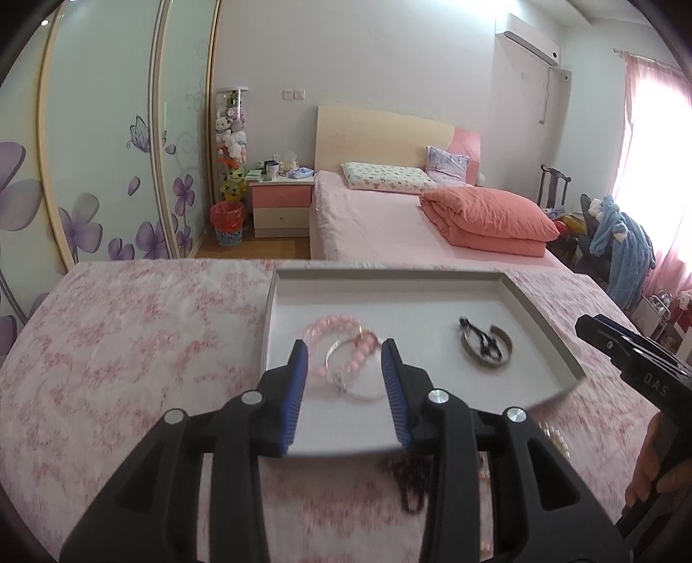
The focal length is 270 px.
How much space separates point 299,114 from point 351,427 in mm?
2189

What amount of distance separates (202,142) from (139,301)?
75.78 inches

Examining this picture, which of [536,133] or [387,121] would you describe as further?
[536,133]

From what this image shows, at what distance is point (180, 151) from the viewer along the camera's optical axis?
130.2cm

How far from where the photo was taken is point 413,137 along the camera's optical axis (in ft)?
6.360

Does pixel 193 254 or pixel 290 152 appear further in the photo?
pixel 290 152

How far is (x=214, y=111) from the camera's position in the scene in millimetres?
1557

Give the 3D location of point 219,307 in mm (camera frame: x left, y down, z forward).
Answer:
(148, 29, 287)

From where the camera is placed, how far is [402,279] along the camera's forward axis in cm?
33.2

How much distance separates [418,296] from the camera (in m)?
0.333

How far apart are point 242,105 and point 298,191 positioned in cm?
87.0

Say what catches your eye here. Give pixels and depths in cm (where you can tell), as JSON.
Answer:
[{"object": "blue fleece robe", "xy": [623, 247]}, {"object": "floral pillow", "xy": [384, 177], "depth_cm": 173.4}, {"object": "folded coral quilt", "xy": [489, 216], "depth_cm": 109.9}, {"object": "red wastebasket", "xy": [227, 220], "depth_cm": 173.4}]

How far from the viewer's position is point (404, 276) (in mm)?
331

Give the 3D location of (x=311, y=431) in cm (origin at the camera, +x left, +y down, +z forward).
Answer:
(2.6, 11.5, 18.1)

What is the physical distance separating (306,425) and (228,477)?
0.513 ft

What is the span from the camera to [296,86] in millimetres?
1646

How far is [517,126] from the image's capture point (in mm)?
1972

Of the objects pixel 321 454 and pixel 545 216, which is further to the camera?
pixel 545 216
